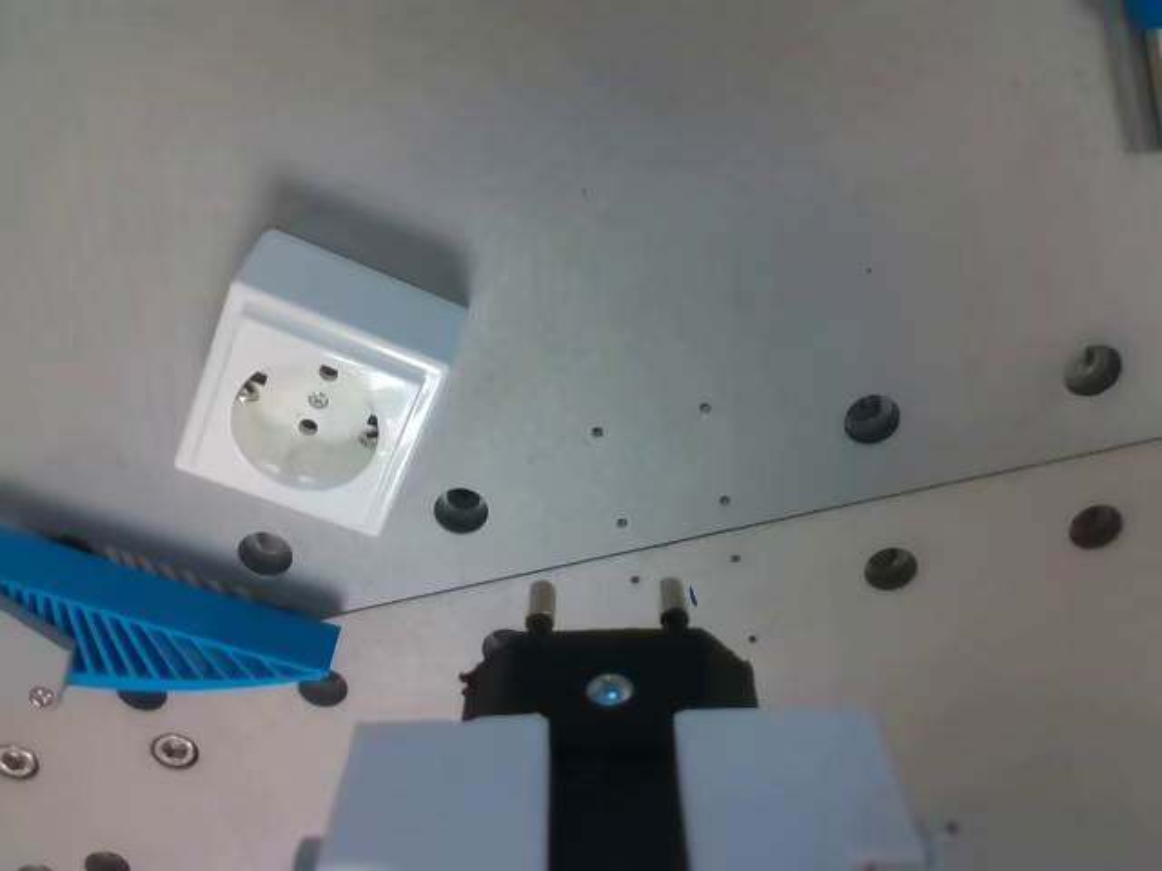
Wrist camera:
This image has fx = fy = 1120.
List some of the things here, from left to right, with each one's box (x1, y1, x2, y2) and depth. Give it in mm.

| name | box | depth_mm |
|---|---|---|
| blue plastic bracket | [0, 530, 340, 691] | 354 |
| white power socket | [176, 230, 467, 535] | 314 |

